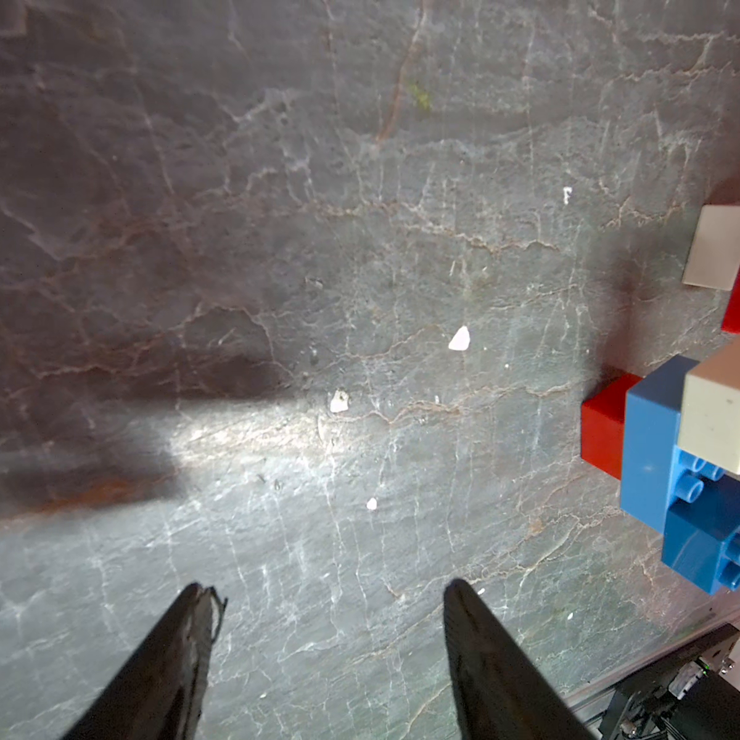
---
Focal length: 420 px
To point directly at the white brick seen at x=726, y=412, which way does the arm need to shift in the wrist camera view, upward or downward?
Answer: up
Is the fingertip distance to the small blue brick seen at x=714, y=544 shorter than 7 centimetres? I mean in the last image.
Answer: no
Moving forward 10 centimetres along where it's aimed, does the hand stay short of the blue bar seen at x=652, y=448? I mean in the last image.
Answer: no
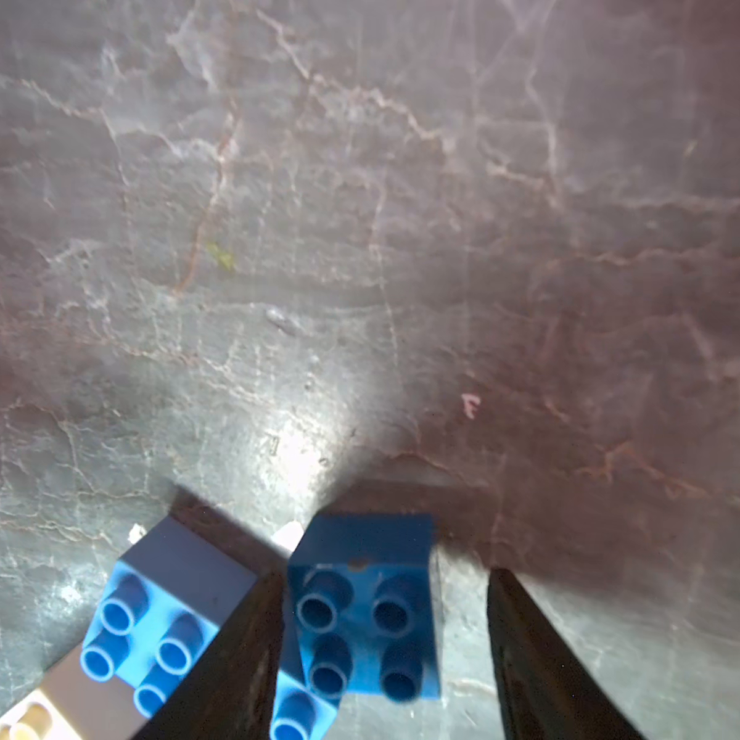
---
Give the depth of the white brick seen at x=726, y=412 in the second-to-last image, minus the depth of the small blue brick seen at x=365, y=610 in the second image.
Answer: 4.4 centimetres
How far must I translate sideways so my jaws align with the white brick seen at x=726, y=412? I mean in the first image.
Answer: 13.0 centimetres to the right
